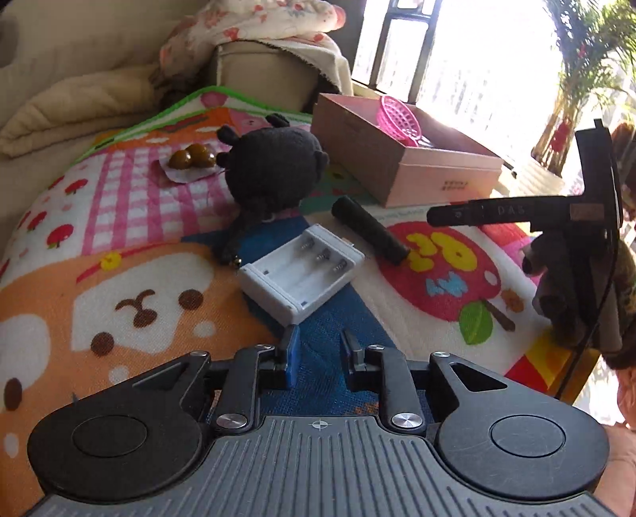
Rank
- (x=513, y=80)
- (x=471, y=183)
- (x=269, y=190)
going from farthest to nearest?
(x=513, y=80) → (x=471, y=183) → (x=269, y=190)

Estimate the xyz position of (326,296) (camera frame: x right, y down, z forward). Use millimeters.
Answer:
(5, 21, 181)

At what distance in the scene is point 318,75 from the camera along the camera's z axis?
0.470 meters

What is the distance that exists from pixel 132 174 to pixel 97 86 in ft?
1.514

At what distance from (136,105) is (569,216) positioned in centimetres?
73.2

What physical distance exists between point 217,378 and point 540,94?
2.573 metres

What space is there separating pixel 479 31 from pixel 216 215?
2784 millimetres

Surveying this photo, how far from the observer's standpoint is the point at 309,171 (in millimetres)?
232

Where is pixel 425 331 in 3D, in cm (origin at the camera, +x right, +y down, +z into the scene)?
(7.3, 4.7, 19.0)

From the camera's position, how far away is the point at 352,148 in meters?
0.322

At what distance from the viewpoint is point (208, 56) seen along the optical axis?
1.447 ft

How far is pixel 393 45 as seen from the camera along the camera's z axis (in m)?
2.491

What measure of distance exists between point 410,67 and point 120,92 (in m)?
2.869

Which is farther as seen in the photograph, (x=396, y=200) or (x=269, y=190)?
(x=396, y=200)

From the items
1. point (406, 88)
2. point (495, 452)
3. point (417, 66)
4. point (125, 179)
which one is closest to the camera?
point (495, 452)

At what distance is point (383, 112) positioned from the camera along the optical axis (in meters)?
0.361

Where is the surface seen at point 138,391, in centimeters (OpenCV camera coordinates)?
(-4.8, 3.4, 6.3)

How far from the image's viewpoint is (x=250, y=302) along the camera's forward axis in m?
0.184

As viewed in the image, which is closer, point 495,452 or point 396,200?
point 495,452

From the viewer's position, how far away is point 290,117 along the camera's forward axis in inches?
18.07

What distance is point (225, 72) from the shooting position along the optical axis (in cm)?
41.1

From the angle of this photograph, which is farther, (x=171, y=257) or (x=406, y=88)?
(x=406, y=88)

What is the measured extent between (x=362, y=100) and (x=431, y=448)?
45.4cm
